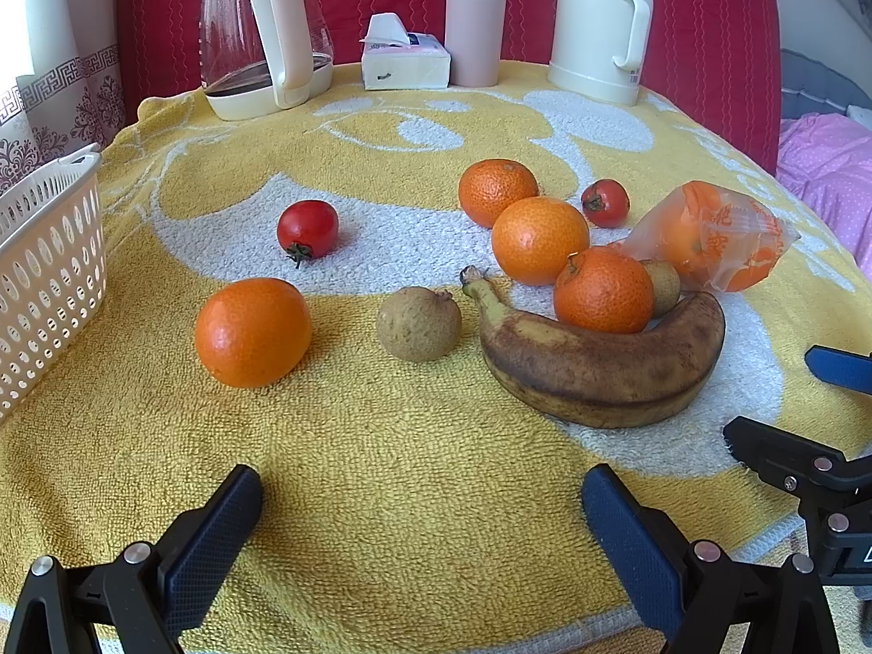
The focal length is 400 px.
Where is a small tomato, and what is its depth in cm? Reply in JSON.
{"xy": [604, 203], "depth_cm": 18.1}
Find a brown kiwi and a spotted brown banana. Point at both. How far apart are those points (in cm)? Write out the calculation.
Brown kiwi: pixel (419, 322), depth ≈ 12.5 cm
Spotted brown banana: pixel (603, 361), depth ≈ 10.9 cm
Difference in the image plane ≈ 5.6 cm
Depth difference = 12.5 - 10.9 = 1.6 cm
Total distance = √(difference in the image plane² + depth difference²) = √(5.6² + 1.6²) = 5.8 cm
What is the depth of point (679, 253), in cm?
13.2
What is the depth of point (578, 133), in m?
0.28
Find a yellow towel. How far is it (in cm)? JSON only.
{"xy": [396, 463], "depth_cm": 11.4}
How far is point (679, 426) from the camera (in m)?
0.12
